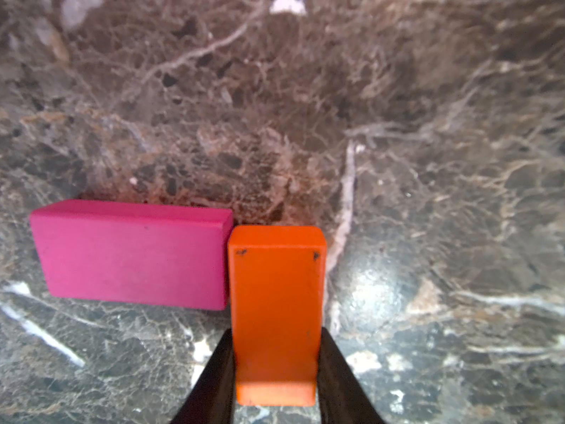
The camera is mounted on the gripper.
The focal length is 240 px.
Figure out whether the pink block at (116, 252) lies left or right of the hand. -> Left!
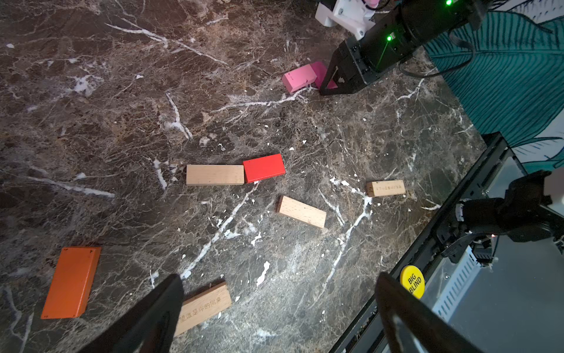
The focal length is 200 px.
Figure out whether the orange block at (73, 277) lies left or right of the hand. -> Left!
